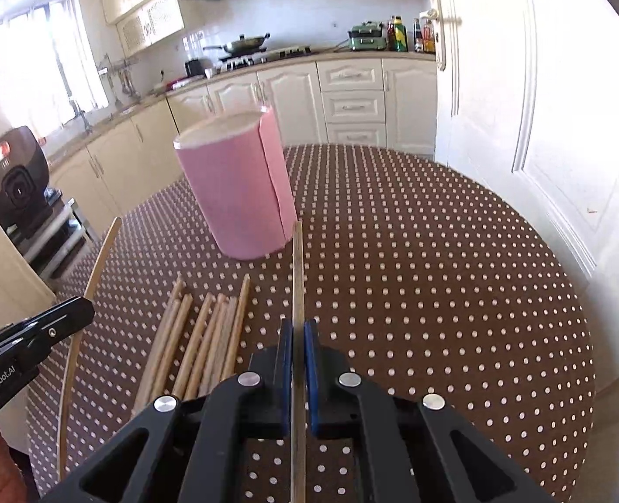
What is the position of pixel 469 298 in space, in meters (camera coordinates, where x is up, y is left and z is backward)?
(-0.033, -0.117, -0.169)

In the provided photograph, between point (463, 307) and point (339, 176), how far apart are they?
20.6 centimetres

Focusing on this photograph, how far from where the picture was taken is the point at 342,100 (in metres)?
1.447

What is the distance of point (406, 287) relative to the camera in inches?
7.30

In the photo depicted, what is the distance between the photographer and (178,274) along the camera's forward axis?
0.760 feet

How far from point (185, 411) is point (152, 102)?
2054mm

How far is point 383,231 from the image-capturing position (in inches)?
9.12

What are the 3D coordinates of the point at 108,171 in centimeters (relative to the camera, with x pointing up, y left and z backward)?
(48.3, 116.5, -120.9)

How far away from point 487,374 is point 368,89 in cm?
162.1

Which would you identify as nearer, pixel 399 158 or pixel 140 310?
pixel 140 310

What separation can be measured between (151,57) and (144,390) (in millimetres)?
2765

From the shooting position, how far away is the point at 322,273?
0.678 feet

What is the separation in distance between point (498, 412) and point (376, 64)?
1.640 m

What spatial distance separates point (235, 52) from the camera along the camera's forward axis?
1.455 metres

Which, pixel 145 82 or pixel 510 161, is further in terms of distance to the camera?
pixel 145 82

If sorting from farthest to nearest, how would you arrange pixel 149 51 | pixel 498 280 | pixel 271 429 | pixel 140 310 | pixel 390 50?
pixel 149 51 > pixel 390 50 > pixel 140 310 > pixel 498 280 > pixel 271 429

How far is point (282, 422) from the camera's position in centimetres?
6.2

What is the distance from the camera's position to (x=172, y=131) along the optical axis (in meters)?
1.691

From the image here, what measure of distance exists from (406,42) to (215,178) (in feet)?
5.654

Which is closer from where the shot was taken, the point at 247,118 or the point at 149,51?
the point at 247,118

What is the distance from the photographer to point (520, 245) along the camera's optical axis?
0.634ft

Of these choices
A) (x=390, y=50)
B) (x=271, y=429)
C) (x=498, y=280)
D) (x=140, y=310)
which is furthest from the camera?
(x=390, y=50)

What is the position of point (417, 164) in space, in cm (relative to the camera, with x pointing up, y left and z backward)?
(11.1, -13.7, -31.1)
